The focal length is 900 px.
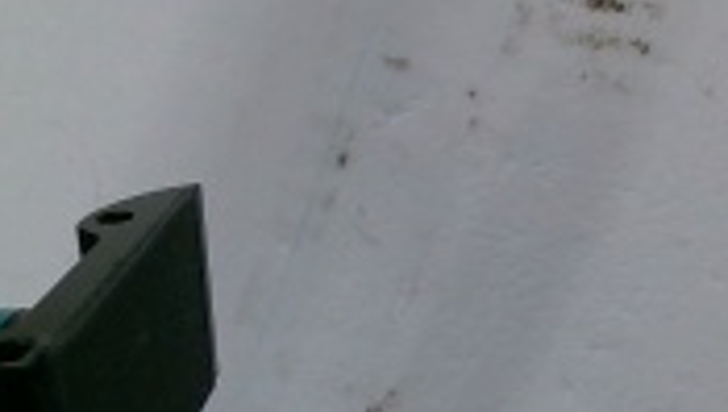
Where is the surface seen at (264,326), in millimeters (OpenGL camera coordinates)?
(-29, -35, -267)

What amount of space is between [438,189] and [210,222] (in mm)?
68

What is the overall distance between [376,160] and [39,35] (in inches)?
4.37

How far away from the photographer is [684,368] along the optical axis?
24.1 cm

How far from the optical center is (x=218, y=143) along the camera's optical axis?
27.0 cm

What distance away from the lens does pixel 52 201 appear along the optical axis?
0.282 metres

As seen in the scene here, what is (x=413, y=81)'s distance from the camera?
0.845 feet

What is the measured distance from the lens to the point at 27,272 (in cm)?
28.3

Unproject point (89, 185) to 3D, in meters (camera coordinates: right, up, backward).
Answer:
(-0.082, 0.006, -0.279)

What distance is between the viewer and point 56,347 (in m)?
0.074

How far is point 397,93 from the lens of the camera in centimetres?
25.9

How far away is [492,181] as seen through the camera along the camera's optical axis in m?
0.252

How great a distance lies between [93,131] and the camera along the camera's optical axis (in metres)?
0.279

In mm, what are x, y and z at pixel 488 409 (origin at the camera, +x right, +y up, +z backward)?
(36, -58, -252)

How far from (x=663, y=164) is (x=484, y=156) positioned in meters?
0.049

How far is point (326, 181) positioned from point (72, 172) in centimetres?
7.9
